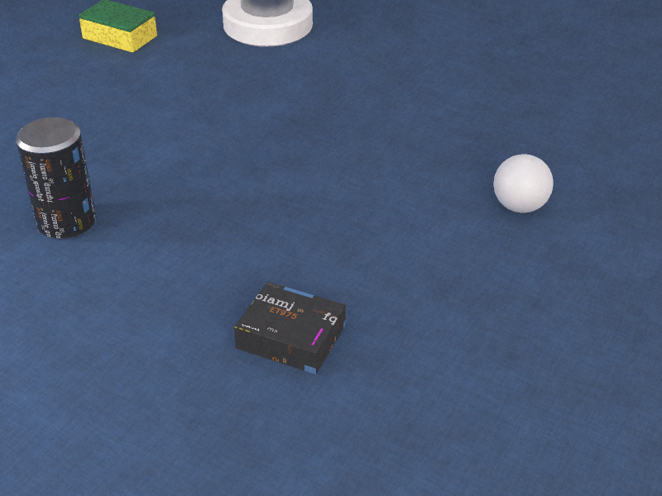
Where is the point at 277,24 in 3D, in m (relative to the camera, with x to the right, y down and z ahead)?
(-0.077, -0.324, 1.382)

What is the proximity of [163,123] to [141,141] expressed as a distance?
1.91 inches

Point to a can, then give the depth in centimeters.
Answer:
[56,177], 100.0 centimeters

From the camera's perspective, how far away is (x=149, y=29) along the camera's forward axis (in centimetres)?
140.0

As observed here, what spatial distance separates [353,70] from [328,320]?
1.770ft

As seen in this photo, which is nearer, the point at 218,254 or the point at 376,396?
the point at 376,396

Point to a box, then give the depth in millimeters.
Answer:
(290, 327), 910 millimeters

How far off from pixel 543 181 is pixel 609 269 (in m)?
0.121

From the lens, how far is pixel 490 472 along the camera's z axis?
82.0cm

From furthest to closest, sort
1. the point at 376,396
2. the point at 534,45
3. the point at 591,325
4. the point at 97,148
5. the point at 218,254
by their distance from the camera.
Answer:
1. the point at 534,45
2. the point at 97,148
3. the point at 218,254
4. the point at 591,325
5. the point at 376,396

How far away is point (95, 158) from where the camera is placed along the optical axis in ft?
3.866

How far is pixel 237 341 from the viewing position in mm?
922

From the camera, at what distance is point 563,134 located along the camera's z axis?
122.8cm

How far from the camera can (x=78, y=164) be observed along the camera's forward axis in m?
1.010

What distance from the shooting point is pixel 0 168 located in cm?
116.0

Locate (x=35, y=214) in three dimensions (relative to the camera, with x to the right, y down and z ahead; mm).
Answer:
(-324, -37, 1045)

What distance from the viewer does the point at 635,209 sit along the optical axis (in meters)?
1.107

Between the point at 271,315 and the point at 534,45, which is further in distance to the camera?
the point at 534,45

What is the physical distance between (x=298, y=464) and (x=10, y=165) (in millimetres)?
574
